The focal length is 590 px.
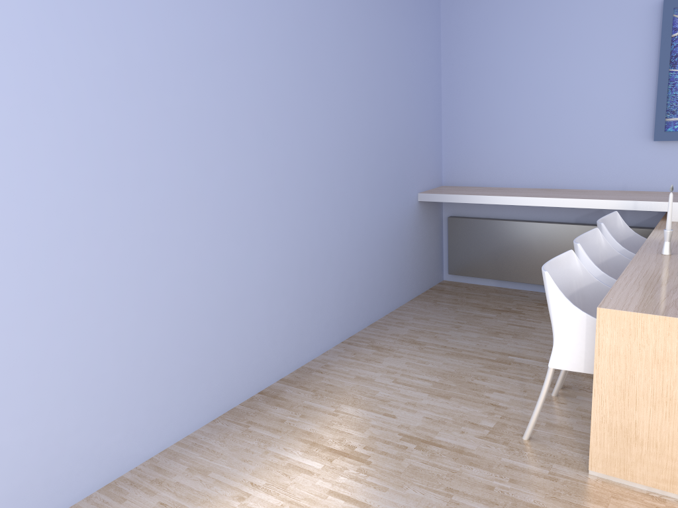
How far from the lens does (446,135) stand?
4899mm

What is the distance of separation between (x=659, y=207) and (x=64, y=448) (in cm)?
357

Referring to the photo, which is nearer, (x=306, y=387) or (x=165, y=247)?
(x=165, y=247)

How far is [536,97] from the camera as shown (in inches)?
174

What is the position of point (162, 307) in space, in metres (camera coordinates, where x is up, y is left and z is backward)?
(-0.24, 0.80, -2.66)

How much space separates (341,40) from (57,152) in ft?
6.59

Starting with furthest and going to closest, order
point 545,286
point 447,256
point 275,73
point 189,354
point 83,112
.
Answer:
point 447,256, point 275,73, point 189,354, point 545,286, point 83,112

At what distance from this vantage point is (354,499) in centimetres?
232

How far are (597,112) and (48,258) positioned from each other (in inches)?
146

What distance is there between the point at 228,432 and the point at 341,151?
6.03 feet

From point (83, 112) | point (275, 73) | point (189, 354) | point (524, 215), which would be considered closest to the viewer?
point (83, 112)

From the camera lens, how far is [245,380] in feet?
10.4

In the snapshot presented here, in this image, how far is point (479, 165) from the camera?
4.80 meters

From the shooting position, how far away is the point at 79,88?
7.35 ft

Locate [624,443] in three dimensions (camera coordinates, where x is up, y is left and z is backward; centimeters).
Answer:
(-74, -111, -229)

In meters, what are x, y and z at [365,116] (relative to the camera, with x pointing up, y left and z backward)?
(0.92, -0.17, -3.92)

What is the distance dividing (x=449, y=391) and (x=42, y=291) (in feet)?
6.71

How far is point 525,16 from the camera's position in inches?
171

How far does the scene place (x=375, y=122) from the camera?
4026 mm

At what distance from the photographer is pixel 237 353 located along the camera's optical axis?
310 cm

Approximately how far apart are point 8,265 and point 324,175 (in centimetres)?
194

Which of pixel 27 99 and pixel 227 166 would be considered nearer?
pixel 27 99

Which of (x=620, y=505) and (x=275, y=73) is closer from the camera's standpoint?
(x=620, y=505)
